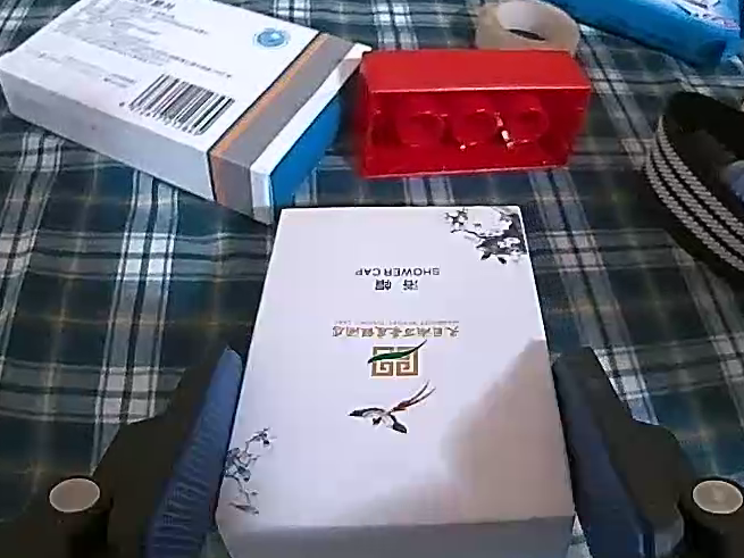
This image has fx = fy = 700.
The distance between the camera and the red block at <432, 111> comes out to 18.8 cm.
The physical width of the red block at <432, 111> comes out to 3.5 cm.
